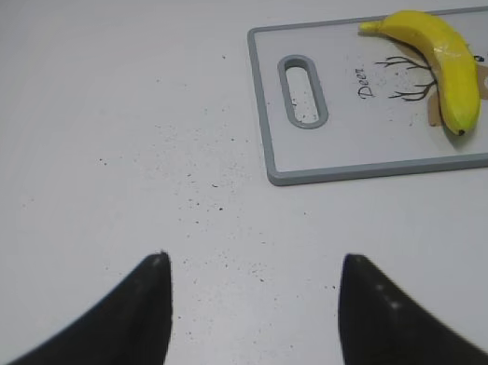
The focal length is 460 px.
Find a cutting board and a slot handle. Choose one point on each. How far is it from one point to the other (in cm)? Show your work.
Cutting board: at (394, 167), depth ≈ 40.9 cm
Slot handle: at (302, 92), depth ≈ 47.8 cm
Offset across the image ≈ 10.7 cm
Depth offset = 47.8 − 40.9 = 6.9 cm
Straight-line distance = √(offset across the image² + depth offset²) = √(10.7² + 6.9²) = 12.7 cm
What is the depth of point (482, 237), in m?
0.370
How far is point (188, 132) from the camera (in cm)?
45.5
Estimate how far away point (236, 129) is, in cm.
45.4
